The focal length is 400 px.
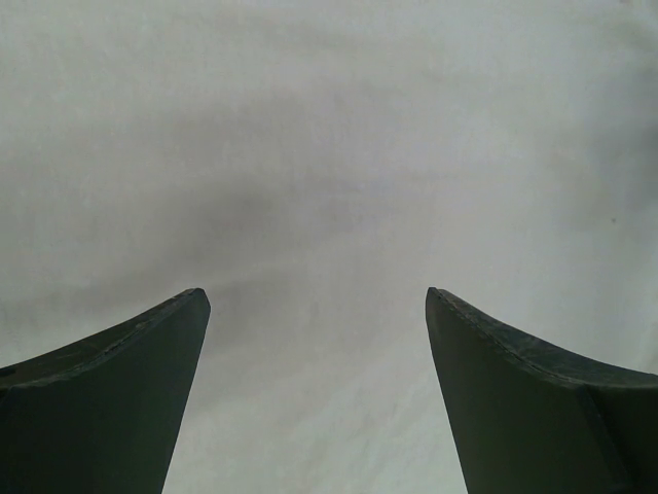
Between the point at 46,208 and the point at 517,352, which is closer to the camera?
the point at 517,352

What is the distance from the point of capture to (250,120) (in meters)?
0.205

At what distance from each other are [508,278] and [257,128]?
20.4 centimetres

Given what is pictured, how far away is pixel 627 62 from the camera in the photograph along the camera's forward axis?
0.979 ft

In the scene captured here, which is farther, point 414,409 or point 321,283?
point 414,409

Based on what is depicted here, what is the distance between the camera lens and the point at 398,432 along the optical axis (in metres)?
0.279

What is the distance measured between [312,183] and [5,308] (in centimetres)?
15.7

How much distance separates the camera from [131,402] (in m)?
0.095

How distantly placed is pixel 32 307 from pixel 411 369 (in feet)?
0.720

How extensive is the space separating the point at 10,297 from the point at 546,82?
0.336 meters

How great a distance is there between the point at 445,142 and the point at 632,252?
8.59 inches

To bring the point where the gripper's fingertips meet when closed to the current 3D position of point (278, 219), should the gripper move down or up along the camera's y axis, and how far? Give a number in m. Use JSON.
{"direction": "up", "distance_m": 0.034}

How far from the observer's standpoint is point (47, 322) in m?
0.188

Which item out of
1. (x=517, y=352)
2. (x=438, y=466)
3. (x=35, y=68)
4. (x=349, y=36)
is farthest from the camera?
(x=438, y=466)

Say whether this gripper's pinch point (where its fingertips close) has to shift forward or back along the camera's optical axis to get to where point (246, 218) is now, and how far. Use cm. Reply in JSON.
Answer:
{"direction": "forward", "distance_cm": 6.4}

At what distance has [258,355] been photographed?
9.05 inches

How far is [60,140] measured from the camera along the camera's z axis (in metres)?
0.177

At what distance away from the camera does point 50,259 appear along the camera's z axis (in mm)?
183

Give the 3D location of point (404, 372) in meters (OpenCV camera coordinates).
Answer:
(0.049, 0.080, 0.271)

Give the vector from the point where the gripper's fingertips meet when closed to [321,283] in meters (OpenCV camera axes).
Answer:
(0.000, 0.002, 0.087)

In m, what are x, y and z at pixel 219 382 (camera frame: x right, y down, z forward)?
(-0.063, 0.072, 0.224)

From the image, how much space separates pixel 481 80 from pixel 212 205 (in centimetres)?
18.4

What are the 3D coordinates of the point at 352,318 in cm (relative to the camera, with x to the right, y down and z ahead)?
(1.2, 4.0, 24.8)

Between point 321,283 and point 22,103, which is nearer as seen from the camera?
point 22,103

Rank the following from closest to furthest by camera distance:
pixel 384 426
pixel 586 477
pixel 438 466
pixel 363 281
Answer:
pixel 586 477 → pixel 363 281 → pixel 384 426 → pixel 438 466

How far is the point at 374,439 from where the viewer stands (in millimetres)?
273

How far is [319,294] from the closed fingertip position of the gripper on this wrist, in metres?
0.088
